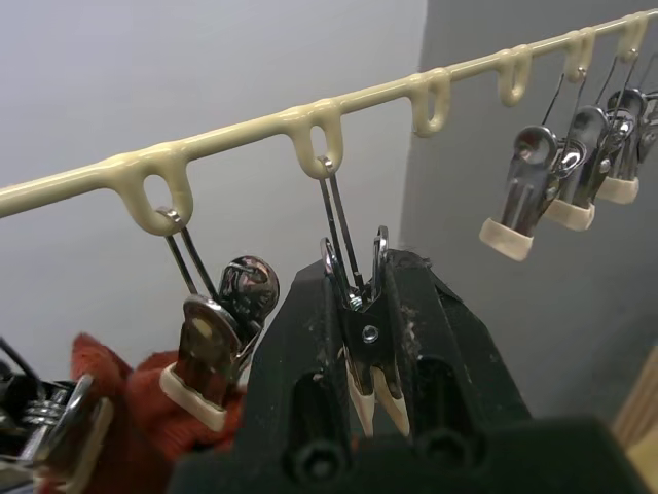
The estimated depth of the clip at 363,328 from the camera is 0.096 metres.
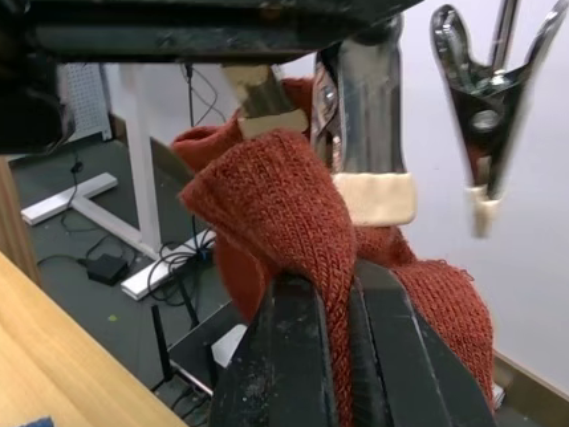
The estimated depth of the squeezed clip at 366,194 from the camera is 0.102 metres.
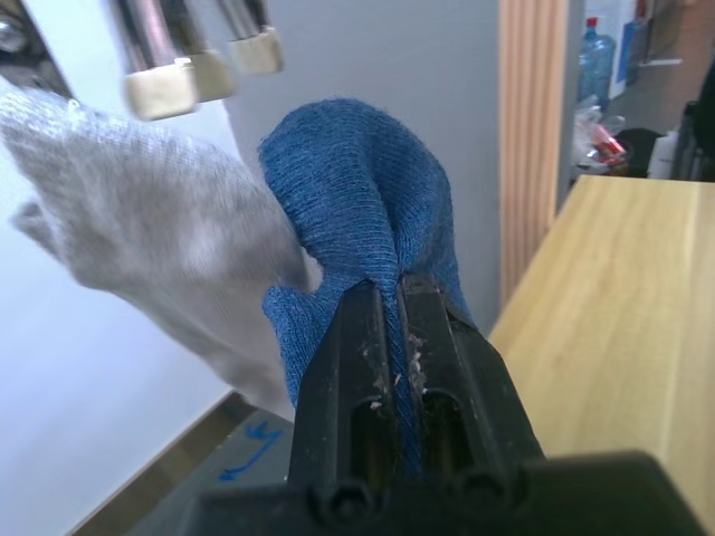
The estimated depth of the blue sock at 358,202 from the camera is 0.102 metres.
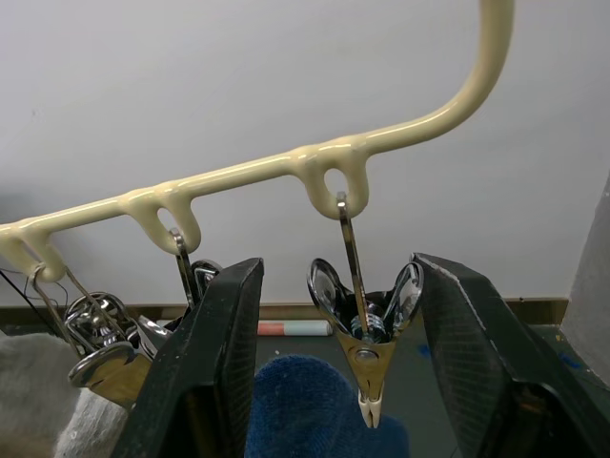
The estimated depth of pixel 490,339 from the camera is 0.064 metres.
